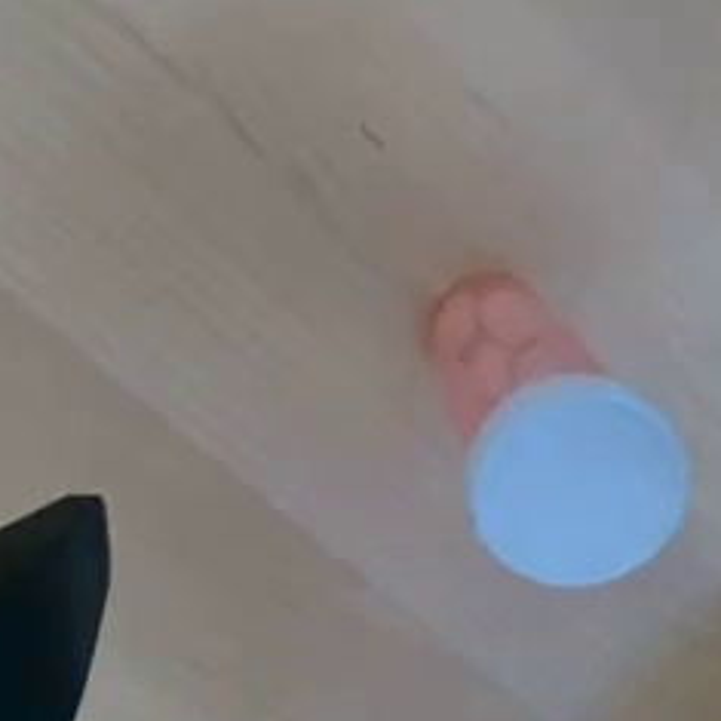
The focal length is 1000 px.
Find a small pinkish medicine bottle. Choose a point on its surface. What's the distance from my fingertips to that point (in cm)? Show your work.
Where the fingertips would meet: at (464, 541), depth ~ 10.9 cm
Small pinkish medicine bottle: at (581, 464), depth ~ 11.9 cm
Ahead = object depth - fingertip depth = 11.9 - 10.9 = 1.0 cm
Right of the fingertips ~ 1.5 cm
Down from the fingertips ~ -0.7 cm
Total distance = sqrt(ahead**2 + right**2 + down**2) = sqrt(1.0**2 + 1.5**2 + (-0.7)**2) = 1.9 cm
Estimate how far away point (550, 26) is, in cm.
15.8
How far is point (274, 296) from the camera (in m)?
0.170
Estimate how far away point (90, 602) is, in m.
0.104
